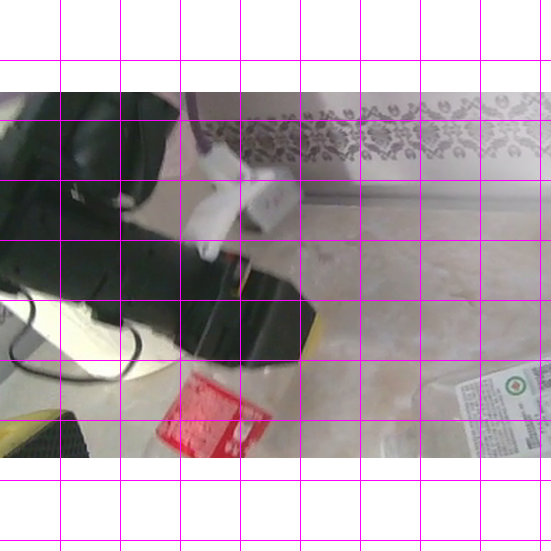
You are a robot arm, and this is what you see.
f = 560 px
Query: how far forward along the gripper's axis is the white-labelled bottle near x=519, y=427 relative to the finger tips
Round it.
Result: About 7 inches
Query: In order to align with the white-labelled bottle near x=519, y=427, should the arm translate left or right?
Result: Right
